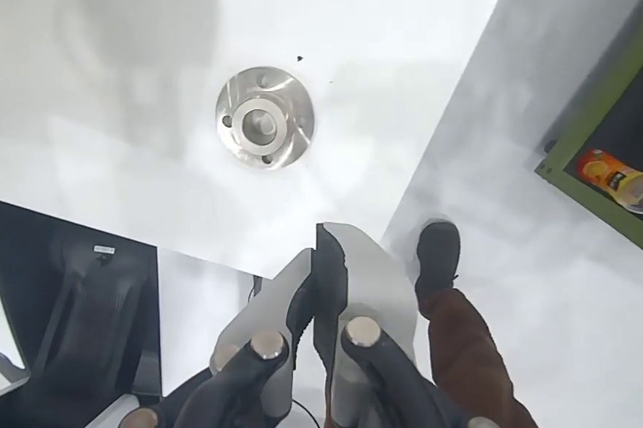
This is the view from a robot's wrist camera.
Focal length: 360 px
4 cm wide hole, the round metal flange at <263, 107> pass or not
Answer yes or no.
No
